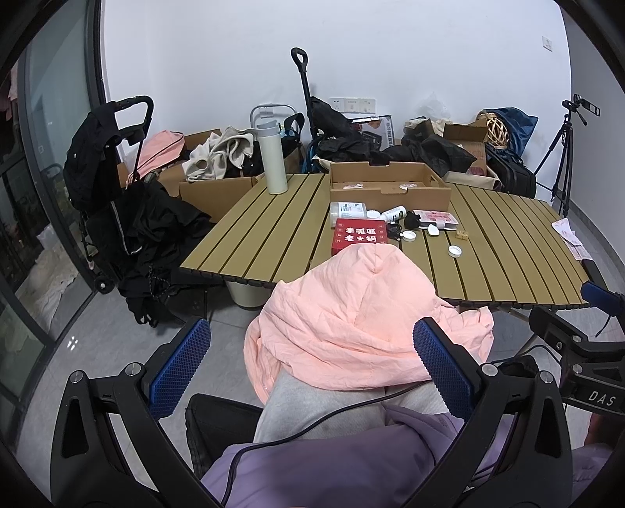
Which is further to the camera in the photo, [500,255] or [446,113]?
[446,113]

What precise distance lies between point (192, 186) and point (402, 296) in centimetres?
94.2

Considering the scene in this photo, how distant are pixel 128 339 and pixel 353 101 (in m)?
1.655

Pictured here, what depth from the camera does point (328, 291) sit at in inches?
13.24

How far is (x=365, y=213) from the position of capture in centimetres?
52.0

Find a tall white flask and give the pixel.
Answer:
[272,160]

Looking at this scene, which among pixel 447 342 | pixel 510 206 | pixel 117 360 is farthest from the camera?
pixel 117 360

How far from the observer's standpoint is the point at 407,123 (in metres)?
0.961

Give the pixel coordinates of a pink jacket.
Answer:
[359, 309]

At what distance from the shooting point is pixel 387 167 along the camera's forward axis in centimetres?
69.8

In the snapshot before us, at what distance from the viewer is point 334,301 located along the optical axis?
1.042ft

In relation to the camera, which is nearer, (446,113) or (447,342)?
(447,342)

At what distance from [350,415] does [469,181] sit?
85.9 cm

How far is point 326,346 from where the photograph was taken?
277 millimetres

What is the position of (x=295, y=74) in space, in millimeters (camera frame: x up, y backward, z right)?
(940, -1053, -79)

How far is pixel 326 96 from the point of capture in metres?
1.106

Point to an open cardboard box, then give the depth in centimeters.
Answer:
(387, 183), 70.9 centimeters

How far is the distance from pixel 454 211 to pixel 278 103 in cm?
109.8

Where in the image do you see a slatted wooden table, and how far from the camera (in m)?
(266, 242), 0.526 m

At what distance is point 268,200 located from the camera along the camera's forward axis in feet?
2.276

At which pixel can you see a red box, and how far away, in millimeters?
(360,236), 461 millimeters

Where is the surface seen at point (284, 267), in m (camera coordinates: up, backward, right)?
(-0.036, -0.454, -0.048)
